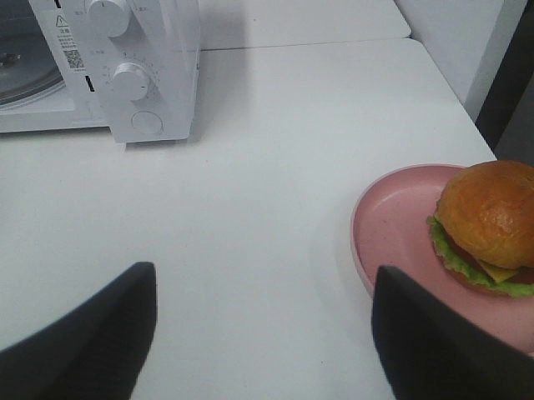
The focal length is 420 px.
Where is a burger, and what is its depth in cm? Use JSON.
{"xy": [488, 226], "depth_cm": 33.7}
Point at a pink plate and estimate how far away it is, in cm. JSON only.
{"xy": [392, 229], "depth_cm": 42.2}
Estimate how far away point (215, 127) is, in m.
0.543
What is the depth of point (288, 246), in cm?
41.7
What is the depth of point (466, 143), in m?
0.497
